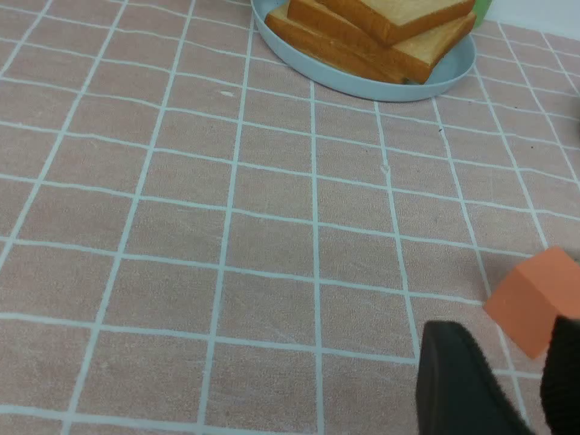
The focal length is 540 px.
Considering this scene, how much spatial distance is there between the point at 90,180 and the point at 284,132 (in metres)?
0.14

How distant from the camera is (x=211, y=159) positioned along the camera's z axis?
1.116ft

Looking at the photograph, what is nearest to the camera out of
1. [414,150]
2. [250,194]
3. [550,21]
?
[250,194]

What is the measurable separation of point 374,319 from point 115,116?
205 mm

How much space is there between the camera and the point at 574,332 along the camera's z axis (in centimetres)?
10.6

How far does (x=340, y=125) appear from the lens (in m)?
0.40

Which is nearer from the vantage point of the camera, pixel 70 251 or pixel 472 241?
pixel 70 251

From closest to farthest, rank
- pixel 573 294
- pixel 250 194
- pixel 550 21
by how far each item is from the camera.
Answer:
1. pixel 573 294
2. pixel 250 194
3. pixel 550 21

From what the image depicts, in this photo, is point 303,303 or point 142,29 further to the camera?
point 142,29

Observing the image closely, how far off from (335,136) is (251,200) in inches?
3.85

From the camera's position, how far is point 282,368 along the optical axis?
246 mm

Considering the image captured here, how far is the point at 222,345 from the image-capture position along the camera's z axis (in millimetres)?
247

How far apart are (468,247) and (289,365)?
0.15m

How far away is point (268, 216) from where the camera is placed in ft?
1.03

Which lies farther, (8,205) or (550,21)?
(550,21)

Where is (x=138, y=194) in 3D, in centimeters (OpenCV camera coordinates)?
(-8.4, -1.2, 30.3)

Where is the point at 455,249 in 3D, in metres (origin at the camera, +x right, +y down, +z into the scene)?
(0.101, 0.019, 0.331)

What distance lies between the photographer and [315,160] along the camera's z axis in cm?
36.4

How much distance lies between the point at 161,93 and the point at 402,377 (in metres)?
0.25

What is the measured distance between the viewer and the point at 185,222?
29.6cm

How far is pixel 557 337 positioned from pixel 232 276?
0.19 m

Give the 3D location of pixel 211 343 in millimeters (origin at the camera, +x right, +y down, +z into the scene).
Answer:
(-36, 57, 246)

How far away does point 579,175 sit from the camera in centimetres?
42.2
